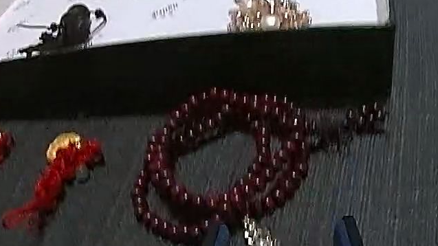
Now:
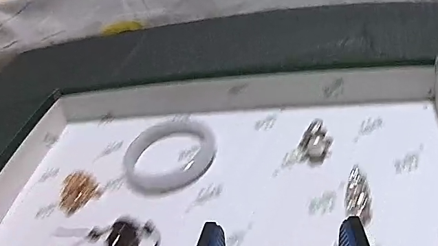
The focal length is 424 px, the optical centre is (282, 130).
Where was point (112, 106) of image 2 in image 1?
out of view
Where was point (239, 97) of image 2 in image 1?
out of view
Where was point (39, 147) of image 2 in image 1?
out of view
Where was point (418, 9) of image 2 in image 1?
out of view
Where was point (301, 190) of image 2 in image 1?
out of view
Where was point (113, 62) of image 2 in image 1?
out of view
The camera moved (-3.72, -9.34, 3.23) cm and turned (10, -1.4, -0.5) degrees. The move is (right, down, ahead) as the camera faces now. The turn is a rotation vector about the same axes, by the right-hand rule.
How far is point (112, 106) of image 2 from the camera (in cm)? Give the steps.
In image 1: out of view, so can't triangulate
Depth by eye ~ 34.5 cm
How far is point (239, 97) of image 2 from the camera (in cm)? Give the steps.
In image 1: out of view, so can't triangulate
Depth by eye ~ 32.1 cm
